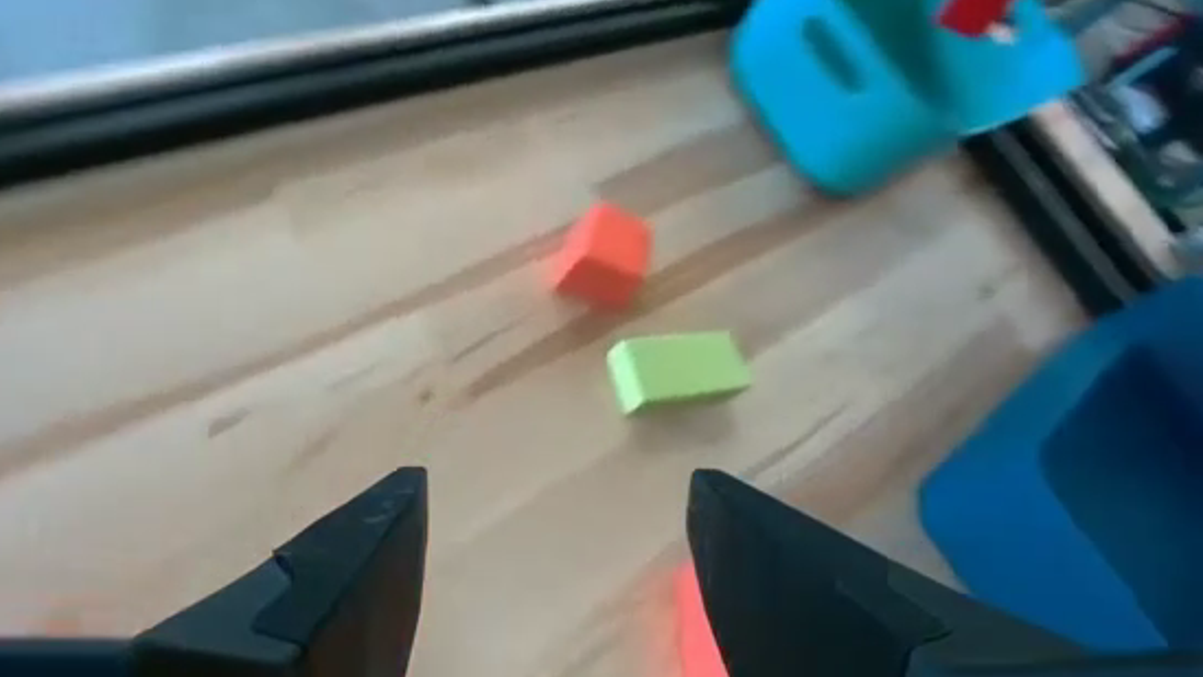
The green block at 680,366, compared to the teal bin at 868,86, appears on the left side in the image.
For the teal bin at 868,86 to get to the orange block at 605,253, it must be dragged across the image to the left.
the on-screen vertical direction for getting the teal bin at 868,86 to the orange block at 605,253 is down
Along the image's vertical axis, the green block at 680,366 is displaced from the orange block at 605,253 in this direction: down.
